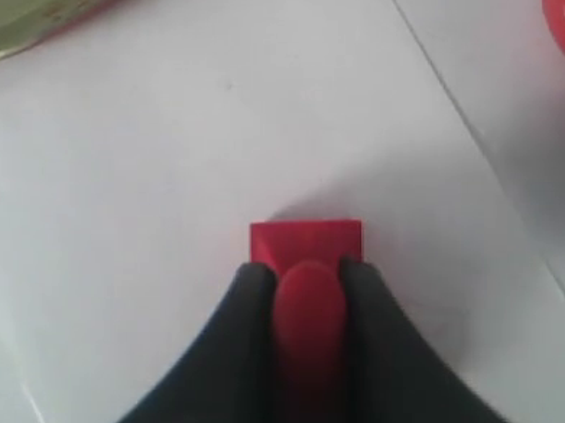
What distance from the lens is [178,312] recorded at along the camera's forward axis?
14.8 cm

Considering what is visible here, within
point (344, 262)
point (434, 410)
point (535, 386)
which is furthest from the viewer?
point (535, 386)

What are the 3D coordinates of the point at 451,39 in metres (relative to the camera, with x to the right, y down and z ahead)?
(0.036, -0.037, 0.148)

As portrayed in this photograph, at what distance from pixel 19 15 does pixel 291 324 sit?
0.10 m

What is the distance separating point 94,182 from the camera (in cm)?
14.9

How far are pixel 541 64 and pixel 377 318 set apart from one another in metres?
0.08

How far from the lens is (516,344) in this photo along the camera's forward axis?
5.78 inches

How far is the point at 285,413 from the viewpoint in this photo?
0.326 feet

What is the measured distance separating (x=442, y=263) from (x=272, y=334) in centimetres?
5.9

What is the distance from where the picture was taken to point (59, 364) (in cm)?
14.8

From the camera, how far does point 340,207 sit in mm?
148

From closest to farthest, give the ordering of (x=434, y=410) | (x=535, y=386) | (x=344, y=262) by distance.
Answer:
1. (x=434, y=410)
2. (x=344, y=262)
3. (x=535, y=386)

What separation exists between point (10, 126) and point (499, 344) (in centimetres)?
10.9

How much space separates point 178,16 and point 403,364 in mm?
94

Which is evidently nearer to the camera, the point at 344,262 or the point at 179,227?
the point at 344,262

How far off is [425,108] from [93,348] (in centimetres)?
8.3

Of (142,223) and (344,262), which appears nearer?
(344,262)

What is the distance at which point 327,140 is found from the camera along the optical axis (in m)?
0.15

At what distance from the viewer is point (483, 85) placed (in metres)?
0.15

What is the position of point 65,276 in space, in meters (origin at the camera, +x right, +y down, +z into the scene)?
(-0.044, 0.013, 0.148)

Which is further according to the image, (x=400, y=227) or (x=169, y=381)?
(x=400, y=227)

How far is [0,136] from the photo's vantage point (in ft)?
0.49

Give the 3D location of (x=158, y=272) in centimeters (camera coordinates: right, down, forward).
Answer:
(-2.5, 1.2, 14.8)
